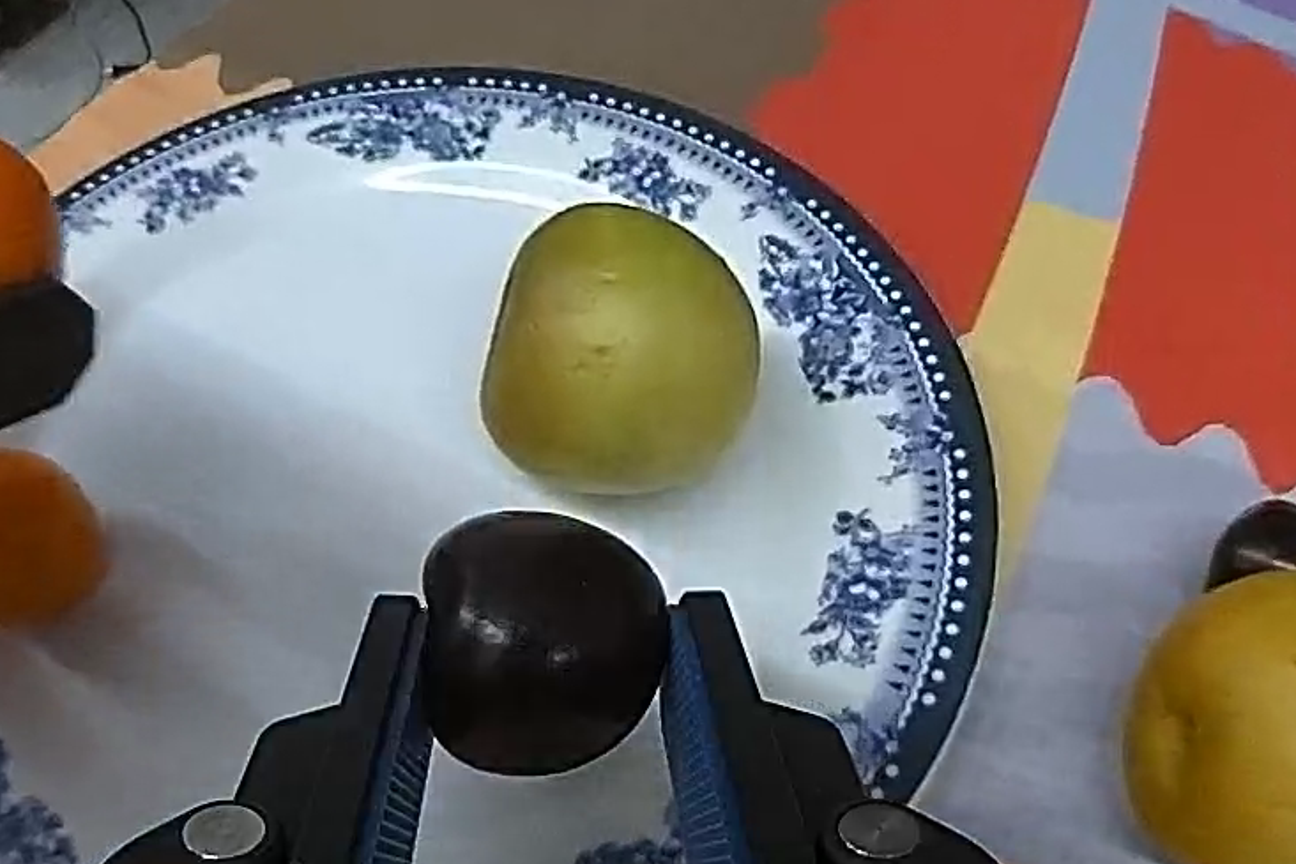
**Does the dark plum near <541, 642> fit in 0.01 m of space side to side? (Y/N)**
N

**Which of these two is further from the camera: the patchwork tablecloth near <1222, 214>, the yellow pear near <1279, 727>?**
patchwork tablecloth

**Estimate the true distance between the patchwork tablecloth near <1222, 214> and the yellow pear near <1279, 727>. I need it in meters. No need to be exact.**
0.16

